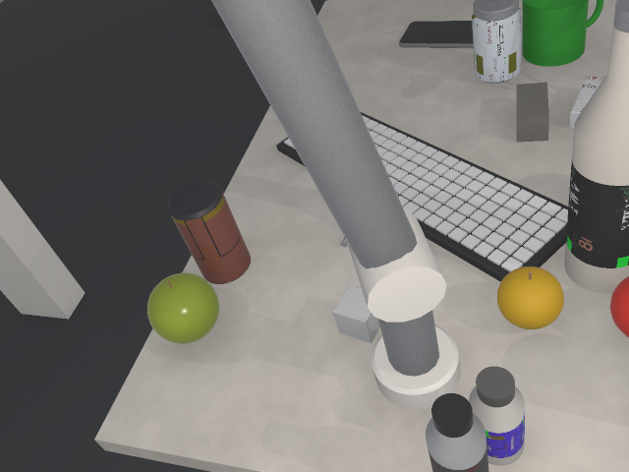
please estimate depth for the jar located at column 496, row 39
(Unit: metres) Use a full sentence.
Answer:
The jar located at column 496, row 39 sits 0.905 metres from the camera.
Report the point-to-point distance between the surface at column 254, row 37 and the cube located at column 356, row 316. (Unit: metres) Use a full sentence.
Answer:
The vector from the surface at column 254, row 37 to the cube located at column 356, row 316 has a length of 0.375 metres.
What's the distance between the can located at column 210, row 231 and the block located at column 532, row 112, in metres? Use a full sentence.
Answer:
A string stretched from the can located at column 210, row 231 to the block located at column 532, row 112 would measure 0.447 metres.
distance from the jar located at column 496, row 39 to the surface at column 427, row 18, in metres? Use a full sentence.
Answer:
The vector from the jar located at column 496, row 39 to the surface at column 427, row 18 has a length of 0.276 metres.
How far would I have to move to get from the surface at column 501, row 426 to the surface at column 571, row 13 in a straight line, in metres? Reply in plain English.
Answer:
Straight-line distance, the surface at column 501, row 426 to the surface at column 571, row 13: 0.644 metres.
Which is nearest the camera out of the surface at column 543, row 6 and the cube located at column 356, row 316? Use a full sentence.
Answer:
Of the surface at column 543, row 6 and the cube located at column 356, row 316, the one in front from the camera's view is the cube located at column 356, row 316.
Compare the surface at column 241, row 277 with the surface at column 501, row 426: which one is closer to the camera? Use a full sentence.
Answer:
Measured from the camera, the closer of the surface at column 241, row 277 and the surface at column 501, row 426 is the surface at column 501, row 426.
